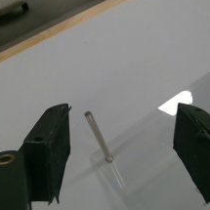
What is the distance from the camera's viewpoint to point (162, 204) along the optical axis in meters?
0.184

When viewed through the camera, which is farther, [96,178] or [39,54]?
[39,54]

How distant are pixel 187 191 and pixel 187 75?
0.140 metres

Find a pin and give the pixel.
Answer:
(98, 136)

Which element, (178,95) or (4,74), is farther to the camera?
(4,74)

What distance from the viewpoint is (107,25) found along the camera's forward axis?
350 millimetres

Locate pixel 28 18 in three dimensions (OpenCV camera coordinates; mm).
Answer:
(-568, -641, 1571)

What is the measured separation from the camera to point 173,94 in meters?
0.251

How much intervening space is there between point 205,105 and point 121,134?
9.9 centimetres

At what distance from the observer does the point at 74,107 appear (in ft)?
0.854

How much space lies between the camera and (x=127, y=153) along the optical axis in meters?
0.215

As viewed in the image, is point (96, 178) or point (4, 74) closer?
point (96, 178)

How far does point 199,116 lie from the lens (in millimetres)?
88

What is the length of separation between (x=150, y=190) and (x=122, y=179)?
0.027 metres

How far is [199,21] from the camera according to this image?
12.71 inches

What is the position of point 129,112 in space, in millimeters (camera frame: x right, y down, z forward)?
(28, 9, 245)

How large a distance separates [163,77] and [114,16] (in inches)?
6.35

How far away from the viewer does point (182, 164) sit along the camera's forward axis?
20.1 cm
